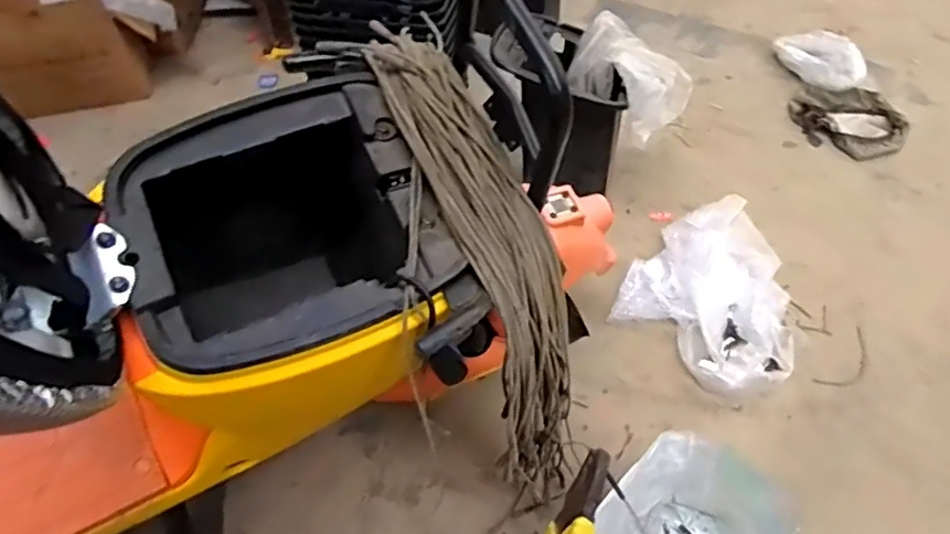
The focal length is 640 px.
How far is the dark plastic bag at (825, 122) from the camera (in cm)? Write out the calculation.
Endpoints: (789, 100), (905, 141)
Actual size ≈ 33.0 cm
Size in pixels = √((905 − 789)² + (141 − 100)²) = 123 px
Depth = focal length × actual size ÷ size in pixels = 640 × 33.0 ÷ 123 = 171.7 cm
